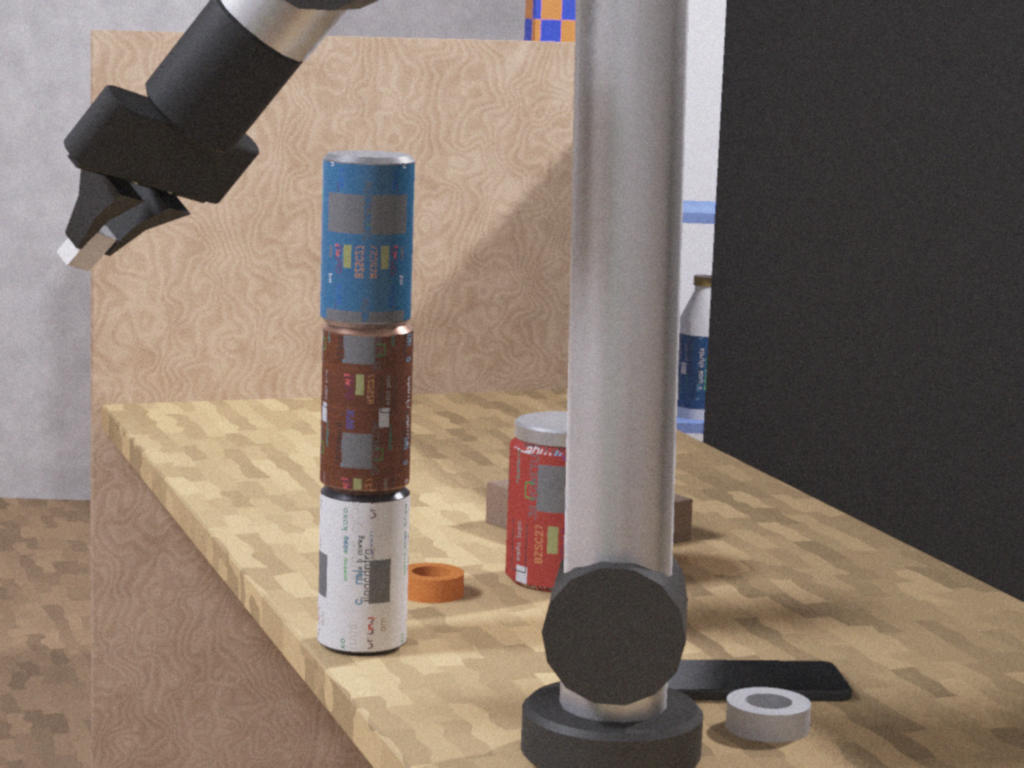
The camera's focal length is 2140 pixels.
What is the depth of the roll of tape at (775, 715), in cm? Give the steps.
Actual size ≈ 5.6 cm
Endpoints: (726, 712), (809, 717)
Size in the image = √((809 − 726)² + (717 − 712)²) = 83 px
Distance = focal length × actual size / size in the image = 2140 × 5.6 / 83 = 144.4 cm
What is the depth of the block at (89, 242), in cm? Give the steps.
Actual size ≈ 3.4 cm
Endpoints: (69, 265), (104, 225)
Size in the image = √((104 − 69)² + (265 − 225)²) = 53 px
Distance = focal length × actual size / size in the image = 2140 × 3.4 / 53 = 137.3 cm
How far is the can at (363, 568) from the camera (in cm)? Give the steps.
Actual size ≈ 12.1 cm
Endpoints: (361, 656), (365, 495)
Size in the image = √((365 − 361)² + (656 − 495)²) = 161 px
Distance = focal length × actual size / size in the image = 2140 × 12.1 / 161 = 160.8 cm
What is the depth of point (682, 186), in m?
1.318
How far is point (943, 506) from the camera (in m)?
2.198
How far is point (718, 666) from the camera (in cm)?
155.5
